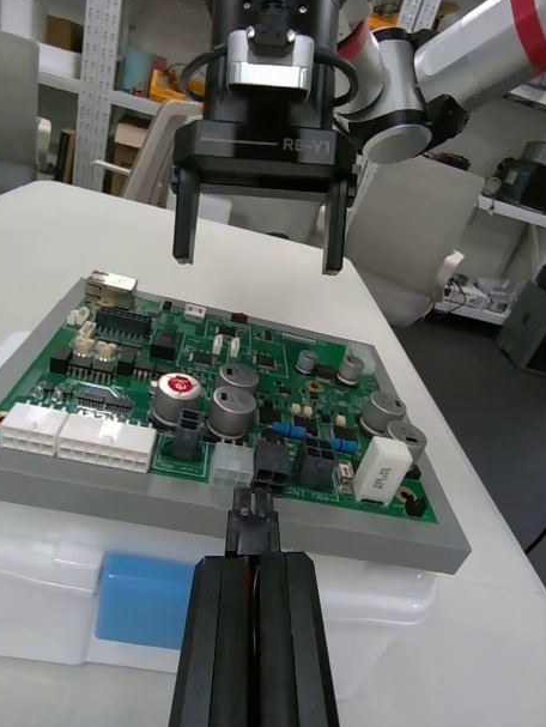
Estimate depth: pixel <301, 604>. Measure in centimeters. about 9.0 cm
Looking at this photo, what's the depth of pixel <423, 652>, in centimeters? about 30.9 cm
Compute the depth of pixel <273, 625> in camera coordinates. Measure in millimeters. about 85 mm
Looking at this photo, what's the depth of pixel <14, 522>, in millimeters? about 181 mm
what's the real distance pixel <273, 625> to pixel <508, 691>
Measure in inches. about 12.1 in
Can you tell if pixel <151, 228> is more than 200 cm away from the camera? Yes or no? no
